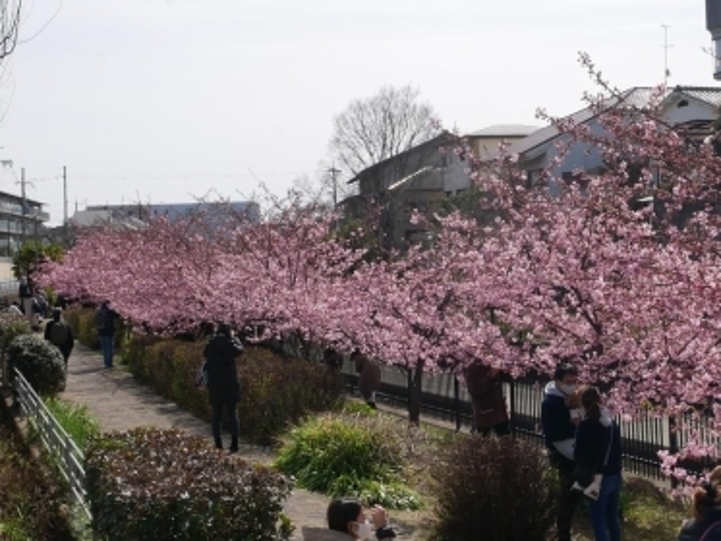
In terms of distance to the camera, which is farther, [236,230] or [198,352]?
[236,230]

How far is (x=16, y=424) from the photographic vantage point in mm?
18609

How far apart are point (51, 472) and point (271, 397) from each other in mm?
3777

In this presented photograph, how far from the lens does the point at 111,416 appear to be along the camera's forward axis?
767 inches

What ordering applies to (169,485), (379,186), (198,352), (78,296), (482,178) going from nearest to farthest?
(169,485) < (482,178) < (198,352) < (78,296) < (379,186)

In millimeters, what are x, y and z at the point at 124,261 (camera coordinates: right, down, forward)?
(-7031, -263, 34988)

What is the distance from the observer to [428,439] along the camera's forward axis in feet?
52.4

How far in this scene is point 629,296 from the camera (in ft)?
33.4

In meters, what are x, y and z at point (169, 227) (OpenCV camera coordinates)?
(-5.46, -1.25, 33.45)

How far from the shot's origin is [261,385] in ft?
54.0

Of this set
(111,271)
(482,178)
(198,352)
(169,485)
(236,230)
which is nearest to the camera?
(169,485)

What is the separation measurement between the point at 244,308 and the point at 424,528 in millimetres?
11765

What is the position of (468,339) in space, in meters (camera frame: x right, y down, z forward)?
(1.21, 0.77, 12.95)

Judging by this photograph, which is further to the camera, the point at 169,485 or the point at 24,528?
the point at 24,528

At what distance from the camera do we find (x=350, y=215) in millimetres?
51542

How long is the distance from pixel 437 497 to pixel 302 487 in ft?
8.08

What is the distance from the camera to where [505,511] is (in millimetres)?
9525

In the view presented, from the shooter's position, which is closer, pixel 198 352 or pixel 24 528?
pixel 24 528

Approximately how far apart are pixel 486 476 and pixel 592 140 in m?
3.08

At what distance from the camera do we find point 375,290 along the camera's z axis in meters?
18.9

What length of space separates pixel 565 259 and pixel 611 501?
344 cm

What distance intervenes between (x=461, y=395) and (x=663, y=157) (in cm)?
1213

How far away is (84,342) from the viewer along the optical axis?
37885mm
